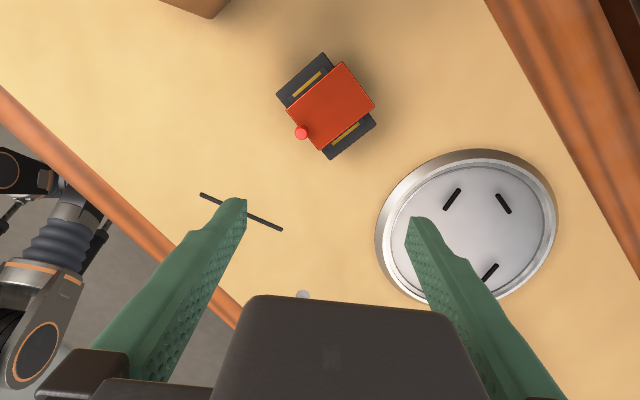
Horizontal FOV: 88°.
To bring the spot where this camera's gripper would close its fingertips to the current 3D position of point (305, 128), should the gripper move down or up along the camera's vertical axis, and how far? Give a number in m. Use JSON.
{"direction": "up", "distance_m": 0.089}

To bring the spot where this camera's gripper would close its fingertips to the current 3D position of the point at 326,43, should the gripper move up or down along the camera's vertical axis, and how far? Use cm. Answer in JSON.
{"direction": "up", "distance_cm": 19.8}

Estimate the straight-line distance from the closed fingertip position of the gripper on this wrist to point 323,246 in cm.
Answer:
33.6

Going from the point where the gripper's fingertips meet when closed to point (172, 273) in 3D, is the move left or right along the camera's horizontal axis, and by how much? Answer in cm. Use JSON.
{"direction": "left", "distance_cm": 4.9}

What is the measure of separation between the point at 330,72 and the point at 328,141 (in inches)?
2.87

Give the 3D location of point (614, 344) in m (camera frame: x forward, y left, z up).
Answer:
(0.553, -0.491, -0.241)

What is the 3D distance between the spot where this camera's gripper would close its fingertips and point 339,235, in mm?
327

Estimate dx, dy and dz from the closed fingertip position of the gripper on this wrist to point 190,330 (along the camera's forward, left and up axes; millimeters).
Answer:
(-69, 42, -28)

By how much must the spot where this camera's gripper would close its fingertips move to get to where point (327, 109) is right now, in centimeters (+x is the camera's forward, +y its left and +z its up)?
(19.5, -0.5, 11.0)

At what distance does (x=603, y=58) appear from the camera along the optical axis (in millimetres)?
399

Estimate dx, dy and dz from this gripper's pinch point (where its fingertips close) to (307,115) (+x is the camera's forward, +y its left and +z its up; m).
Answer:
(0.198, 0.017, 0.104)

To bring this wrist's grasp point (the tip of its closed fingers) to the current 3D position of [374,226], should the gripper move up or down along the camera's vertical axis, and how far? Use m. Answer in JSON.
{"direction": "down", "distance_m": 0.027}

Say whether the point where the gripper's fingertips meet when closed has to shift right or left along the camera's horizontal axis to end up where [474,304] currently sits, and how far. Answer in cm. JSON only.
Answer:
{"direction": "right", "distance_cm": 4.4}

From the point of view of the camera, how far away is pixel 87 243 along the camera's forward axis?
0.731 meters

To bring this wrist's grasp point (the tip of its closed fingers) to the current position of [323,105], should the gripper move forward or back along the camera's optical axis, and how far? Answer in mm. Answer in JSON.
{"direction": "forward", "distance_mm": 193}

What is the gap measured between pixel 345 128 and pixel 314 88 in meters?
0.054

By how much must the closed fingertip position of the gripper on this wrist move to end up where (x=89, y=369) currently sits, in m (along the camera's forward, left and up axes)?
(-0.101, 0.050, -0.023)

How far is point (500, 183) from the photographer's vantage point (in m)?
0.446

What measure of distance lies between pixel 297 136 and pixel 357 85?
84 mm

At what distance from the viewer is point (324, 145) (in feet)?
1.240
